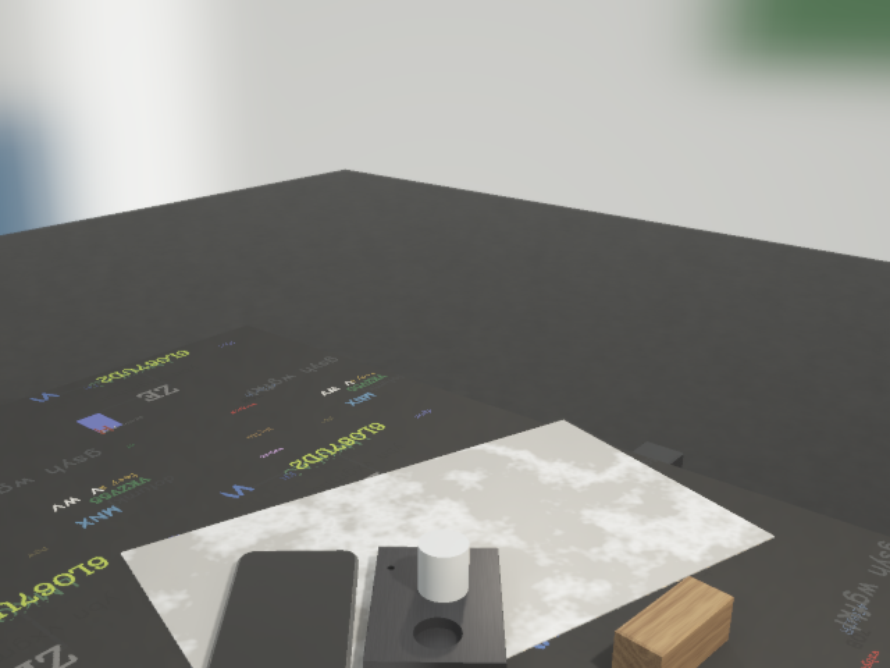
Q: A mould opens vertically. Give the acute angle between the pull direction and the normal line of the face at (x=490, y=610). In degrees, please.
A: 0°.
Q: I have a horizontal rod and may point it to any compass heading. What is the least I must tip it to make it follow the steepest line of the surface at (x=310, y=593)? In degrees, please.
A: 0°.
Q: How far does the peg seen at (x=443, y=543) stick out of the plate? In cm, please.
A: 3 centimeters.
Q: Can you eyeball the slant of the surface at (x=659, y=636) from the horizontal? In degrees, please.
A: 0°.
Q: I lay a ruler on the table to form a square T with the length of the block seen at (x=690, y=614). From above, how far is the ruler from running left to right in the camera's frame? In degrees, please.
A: 45°.
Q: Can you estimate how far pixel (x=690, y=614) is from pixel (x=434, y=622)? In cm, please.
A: 14 centimeters.
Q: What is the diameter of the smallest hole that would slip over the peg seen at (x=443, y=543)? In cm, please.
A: 3 centimeters.
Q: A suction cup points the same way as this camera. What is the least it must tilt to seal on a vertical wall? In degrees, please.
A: 20°.
